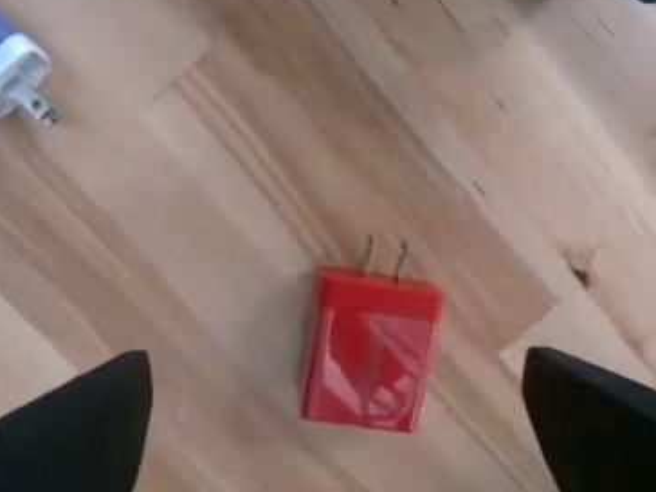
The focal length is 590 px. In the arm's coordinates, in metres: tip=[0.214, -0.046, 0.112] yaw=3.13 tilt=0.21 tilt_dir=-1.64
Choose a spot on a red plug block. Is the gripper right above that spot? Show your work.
Red plug block: at (372, 350)
Going straight down, the gripper lands at: (318, 275)
Offset right in the image ≈ 0.019 m
Offset up in the image ≈ -0.026 m
Image right, in the arm's axes = (cos(yaw), sin(yaw)) = (cos(3.13), sin(3.13)) = (-1.000, 0.012)
Image up, in the arm's axes = (-sin(yaw), cos(yaw)) = (-0.012, -1.000)
Move = offset right × image right + offset up × image up = 0.019 × (-1.000, 0.012) + (-0.026) × (-0.012, -1.000) = (-0.019, 0.026) m
Target = tip + move = (0.214, -0.046) + (-0.019, 0.026) = (0.195, -0.020) m
Length of the move = √((-0.019)² + 0.026²) = 0.032 m
Lined up (within 0.02 m)? 0.032 ≥ 0.02, so no
